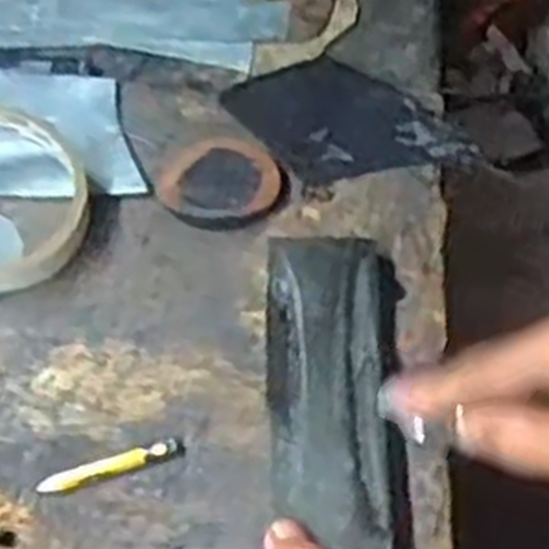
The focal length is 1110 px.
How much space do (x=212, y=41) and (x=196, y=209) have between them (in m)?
0.13

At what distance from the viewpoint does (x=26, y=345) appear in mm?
519

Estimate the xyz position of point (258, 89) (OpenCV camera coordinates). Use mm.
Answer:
(-7, -92, 577)

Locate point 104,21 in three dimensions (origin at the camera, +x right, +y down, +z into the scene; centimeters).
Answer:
(-9.0, -13.6, 63.9)

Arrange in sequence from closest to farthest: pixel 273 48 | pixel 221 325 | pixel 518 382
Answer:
pixel 518 382, pixel 221 325, pixel 273 48

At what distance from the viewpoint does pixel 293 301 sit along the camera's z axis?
49.7 cm

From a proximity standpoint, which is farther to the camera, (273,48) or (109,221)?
(273,48)

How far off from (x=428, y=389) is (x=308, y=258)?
0.292ft

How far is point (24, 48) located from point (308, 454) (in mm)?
299

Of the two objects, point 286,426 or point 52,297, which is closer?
point 286,426

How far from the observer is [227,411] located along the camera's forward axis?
1.599 feet

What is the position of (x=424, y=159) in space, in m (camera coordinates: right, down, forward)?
(0.074, -0.056, 0.547)

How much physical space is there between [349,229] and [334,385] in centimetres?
9.3

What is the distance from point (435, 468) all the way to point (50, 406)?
172mm

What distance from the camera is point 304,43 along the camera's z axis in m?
0.62

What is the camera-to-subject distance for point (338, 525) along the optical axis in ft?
1.44

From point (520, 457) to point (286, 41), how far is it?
28.9 cm

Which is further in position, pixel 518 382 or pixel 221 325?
pixel 221 325

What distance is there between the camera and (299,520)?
0.44 meters

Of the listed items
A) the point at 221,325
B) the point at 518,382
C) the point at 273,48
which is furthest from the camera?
the point at 273,48

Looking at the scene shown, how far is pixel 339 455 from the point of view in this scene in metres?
0.46

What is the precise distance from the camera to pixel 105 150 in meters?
0.56

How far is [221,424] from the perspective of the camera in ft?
1.59
